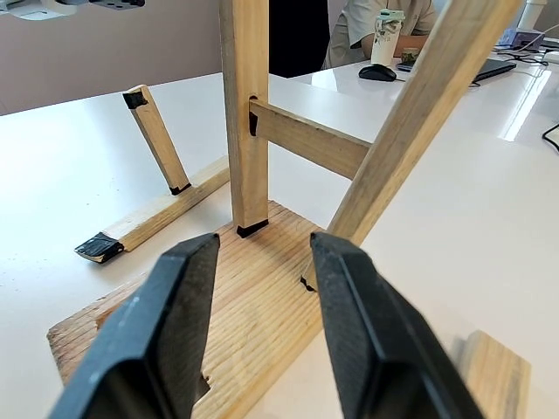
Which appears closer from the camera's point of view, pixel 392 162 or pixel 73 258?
pixel 392 162

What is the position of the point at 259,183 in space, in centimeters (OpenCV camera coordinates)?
(-1.4, -3.7, 24.1)

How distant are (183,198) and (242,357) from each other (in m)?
0.204

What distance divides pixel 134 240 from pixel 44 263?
8.9 centimetres

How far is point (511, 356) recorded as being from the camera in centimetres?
17.1

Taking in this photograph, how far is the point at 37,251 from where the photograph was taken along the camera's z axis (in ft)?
0.902

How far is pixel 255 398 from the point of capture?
0.167 meters

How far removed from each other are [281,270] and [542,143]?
53.8 centimetres

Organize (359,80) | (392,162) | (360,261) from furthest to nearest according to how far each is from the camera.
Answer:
(359,80)
(392,162)
(360,261)

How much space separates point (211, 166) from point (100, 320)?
0.231 m

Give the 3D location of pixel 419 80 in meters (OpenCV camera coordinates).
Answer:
(0.061, -0.060, 0.112)

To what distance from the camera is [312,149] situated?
186 mm

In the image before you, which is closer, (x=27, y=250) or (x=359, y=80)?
(x=27, y=250)

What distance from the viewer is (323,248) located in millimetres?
86

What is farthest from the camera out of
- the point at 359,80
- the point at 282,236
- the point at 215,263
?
the point at 359,80

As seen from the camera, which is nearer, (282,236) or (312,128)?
(312,128)

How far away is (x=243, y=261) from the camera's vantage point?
0.758 ft

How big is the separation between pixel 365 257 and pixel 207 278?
1.98 inches

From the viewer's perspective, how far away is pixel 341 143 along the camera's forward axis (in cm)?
16.9

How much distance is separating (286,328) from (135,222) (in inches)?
7.84

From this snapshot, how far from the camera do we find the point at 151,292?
6.4 centimetres

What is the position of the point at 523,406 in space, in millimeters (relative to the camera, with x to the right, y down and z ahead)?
(145, 106, 150)

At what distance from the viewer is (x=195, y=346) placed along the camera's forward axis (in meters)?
0.075
